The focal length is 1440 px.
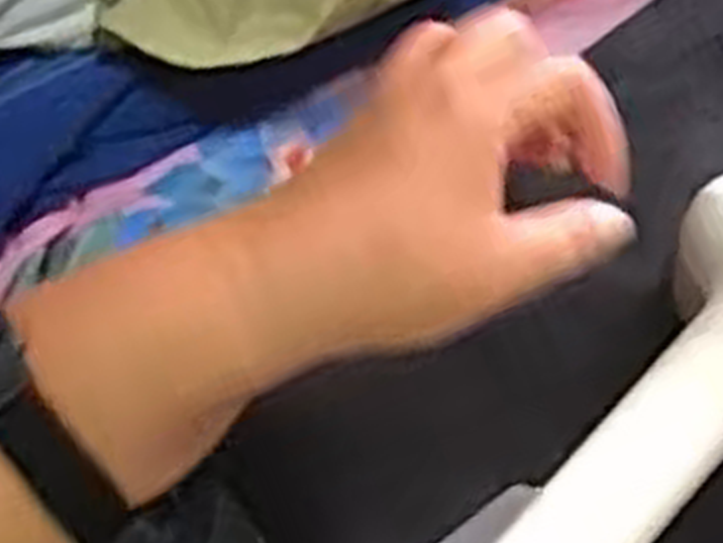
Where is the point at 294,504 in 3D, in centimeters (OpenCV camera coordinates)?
(-4.3, 14.9, 92.0)

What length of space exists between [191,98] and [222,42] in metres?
0.038

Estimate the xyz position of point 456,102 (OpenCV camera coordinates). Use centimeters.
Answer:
(2.8, -4.9, 41.6)

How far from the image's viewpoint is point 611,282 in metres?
0.853

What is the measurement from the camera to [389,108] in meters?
0.419

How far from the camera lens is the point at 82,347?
41.4cm

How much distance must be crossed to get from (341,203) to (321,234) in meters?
0.011

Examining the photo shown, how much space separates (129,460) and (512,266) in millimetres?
125

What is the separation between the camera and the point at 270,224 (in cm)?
40.9

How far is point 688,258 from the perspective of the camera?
1.717 feet

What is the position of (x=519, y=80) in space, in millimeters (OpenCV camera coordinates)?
(47, -57, 429)

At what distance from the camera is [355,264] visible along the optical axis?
1.337 feet

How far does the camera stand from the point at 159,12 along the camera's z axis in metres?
0.585

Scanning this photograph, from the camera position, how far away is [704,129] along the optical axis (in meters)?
0.606

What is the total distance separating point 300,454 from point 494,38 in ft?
1.657

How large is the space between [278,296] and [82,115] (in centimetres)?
23.3

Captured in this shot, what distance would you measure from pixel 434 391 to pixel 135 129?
0.340 metres

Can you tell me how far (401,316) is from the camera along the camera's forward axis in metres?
0.415
